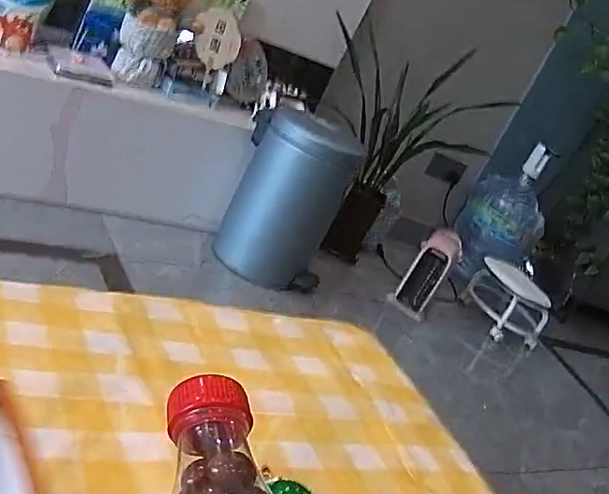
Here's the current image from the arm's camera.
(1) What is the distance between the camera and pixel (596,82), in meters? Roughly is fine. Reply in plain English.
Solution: Somewhere near 2.4 m.
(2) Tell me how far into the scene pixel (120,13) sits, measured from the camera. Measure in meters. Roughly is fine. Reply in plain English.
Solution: Somewhere near 1.6 m.
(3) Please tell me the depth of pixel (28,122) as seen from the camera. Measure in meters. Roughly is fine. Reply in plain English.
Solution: The depth is 1.4 m.
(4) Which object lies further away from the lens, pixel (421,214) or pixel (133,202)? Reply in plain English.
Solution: Pixel (421,214) sits farther back.
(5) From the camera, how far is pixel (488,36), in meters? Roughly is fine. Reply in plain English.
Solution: I'd estimate 2.2 m.
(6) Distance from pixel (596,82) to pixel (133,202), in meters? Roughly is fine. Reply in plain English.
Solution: Approximately 1.8 m.
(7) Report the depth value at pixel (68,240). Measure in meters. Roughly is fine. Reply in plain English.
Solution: 1.5 m from the camera.
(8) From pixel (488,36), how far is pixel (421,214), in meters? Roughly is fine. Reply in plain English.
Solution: It's about 0.7 m.
